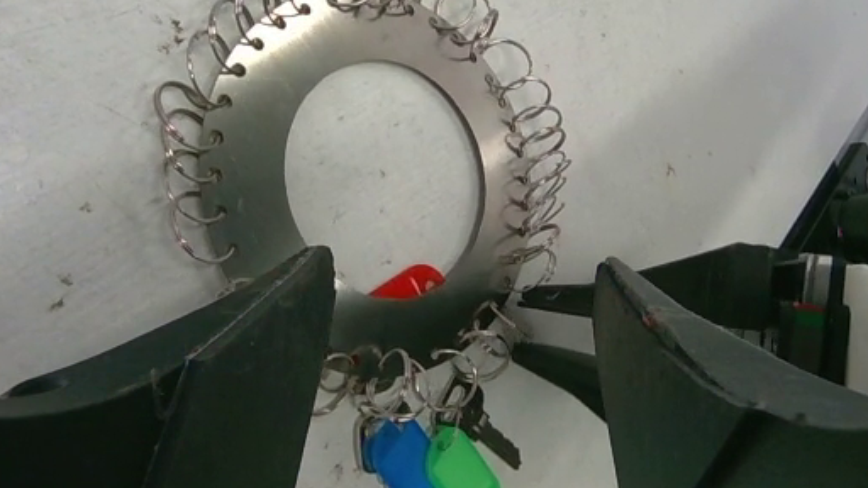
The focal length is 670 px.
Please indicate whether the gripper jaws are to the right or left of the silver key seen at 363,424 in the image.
right
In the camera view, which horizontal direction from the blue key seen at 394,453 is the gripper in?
right
